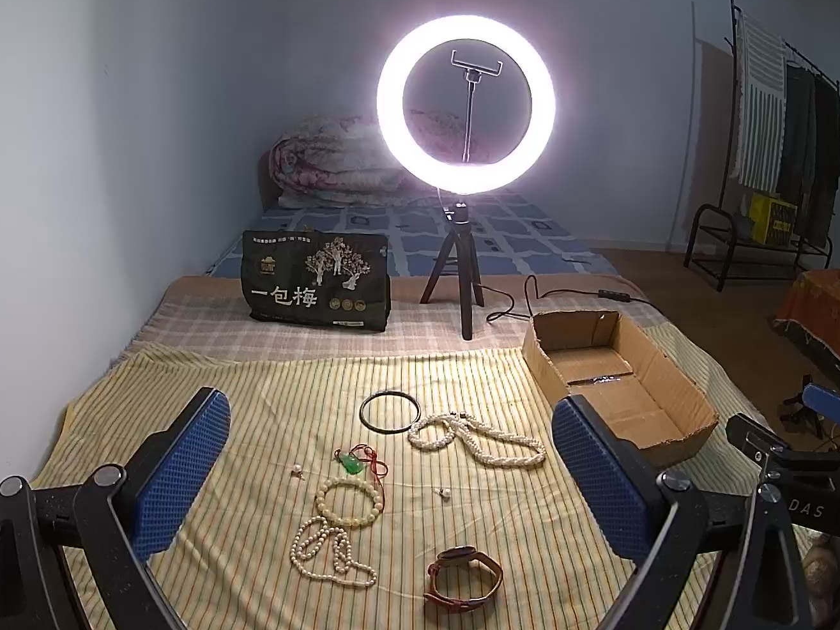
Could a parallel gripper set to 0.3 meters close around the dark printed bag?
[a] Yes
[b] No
a
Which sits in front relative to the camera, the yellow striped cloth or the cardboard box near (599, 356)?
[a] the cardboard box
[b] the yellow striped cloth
b
